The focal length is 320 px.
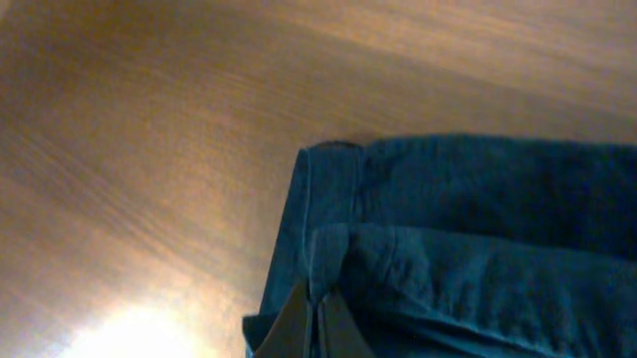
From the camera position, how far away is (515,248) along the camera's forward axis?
0.842 ft

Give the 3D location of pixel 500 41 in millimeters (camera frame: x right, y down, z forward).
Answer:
(175, -134, 309)

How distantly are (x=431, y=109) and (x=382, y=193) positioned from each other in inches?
3.71

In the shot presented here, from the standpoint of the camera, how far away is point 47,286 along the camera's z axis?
332 mm

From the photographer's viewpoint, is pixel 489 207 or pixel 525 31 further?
pixel 525 31

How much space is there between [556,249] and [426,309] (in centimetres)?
11.5

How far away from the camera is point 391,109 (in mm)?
313

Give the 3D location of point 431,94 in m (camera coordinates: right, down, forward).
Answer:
(0.108, -0.081, 0.309)

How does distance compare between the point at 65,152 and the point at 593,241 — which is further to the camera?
the point at 65,152

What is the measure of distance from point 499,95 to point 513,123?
29 millimetres

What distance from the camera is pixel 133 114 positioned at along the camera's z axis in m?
0.360

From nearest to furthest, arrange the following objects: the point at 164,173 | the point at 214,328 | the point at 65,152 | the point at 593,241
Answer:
the point at 593,241
the point at 214,328
the point at 164,173
the point at 65,152

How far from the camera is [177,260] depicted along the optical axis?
1.034 ft

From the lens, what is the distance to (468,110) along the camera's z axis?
300 millimetres

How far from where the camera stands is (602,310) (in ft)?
0.770

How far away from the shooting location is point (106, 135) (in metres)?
0.360

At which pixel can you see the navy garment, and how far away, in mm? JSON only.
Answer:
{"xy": [478, 239], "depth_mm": 261}

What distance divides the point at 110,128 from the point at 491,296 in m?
0.411
